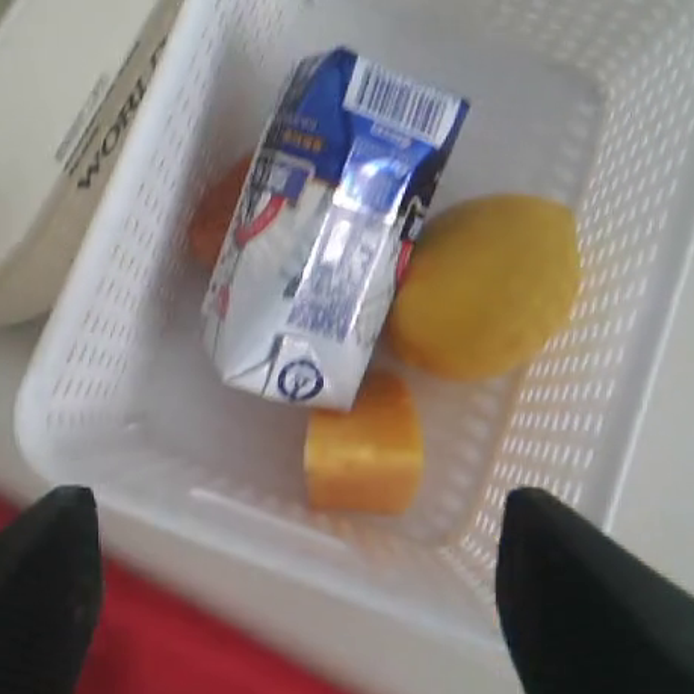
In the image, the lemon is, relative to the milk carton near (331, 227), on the right.
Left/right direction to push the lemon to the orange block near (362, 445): left.
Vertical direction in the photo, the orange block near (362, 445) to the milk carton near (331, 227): up.
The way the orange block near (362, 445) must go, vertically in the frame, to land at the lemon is up.
